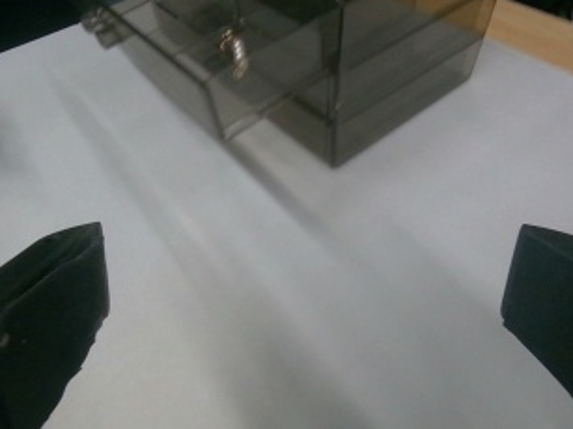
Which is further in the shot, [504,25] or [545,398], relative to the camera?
[504,25]

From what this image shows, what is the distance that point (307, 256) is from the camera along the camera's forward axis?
0.22 meters

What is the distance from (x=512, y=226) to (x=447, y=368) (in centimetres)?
9.0

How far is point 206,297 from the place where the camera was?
0.684 ft

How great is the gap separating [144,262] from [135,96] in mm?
160

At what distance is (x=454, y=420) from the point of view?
169 mm

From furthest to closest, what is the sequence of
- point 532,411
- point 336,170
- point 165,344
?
point 336,170 > point 165,344 > point 532,411

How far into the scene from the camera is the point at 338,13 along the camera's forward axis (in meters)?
0.18

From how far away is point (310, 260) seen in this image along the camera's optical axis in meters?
0.22

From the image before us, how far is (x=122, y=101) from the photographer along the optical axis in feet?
1.03

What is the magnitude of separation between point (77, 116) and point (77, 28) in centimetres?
14.6

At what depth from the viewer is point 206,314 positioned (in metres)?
0.20

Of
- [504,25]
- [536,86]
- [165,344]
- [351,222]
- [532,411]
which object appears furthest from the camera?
[504,25]

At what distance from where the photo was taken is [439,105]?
0.940 feet

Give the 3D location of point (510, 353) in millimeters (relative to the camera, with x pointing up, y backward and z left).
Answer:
(-62, -184, -99)

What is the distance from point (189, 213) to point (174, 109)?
10.5 centimetres

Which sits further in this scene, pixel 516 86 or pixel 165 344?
pixel 516 86

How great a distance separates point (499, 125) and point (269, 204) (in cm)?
15.8

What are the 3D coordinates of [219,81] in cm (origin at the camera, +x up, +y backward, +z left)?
(5.3, -16.0, 2.7)

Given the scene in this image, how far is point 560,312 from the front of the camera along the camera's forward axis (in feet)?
0.26

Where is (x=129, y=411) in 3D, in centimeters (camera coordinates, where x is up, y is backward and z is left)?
(-8.8, -17.7, 7.0)

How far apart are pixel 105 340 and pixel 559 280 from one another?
191mm

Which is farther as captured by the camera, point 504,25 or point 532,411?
point 504,25
